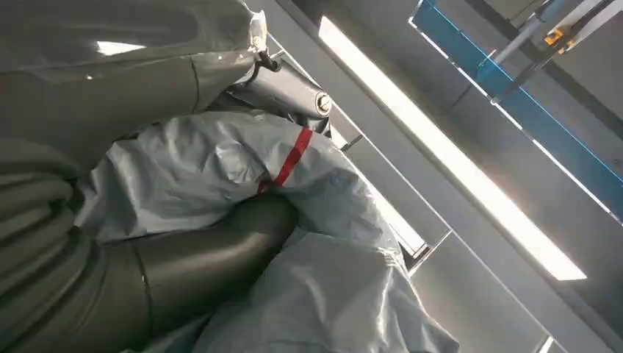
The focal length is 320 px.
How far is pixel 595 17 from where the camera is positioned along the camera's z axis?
0.962 meters

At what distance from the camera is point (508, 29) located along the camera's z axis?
59.92 inches

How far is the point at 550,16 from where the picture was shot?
1324 millimetres

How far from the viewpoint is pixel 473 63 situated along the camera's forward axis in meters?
1.463

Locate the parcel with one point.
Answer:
[221,170]
